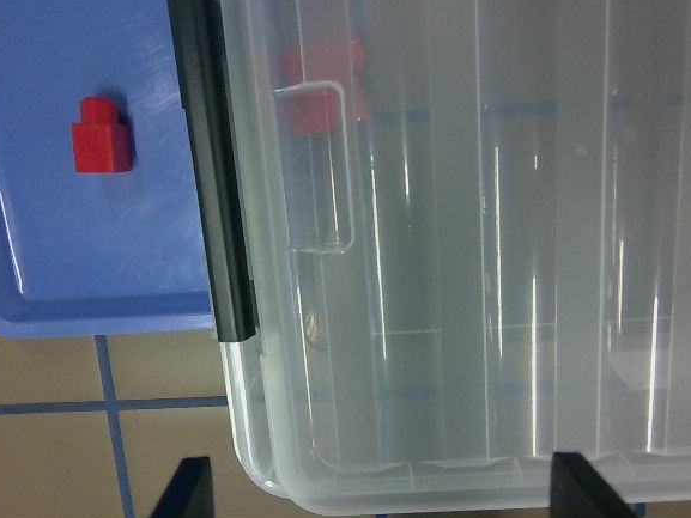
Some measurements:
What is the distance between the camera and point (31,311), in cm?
46.5 centimeters
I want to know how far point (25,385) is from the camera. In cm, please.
49.7 centimeters
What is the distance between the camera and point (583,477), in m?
0.129 meters
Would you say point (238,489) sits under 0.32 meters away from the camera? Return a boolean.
false
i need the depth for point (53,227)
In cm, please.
46.2 centimeters
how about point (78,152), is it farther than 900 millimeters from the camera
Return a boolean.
false
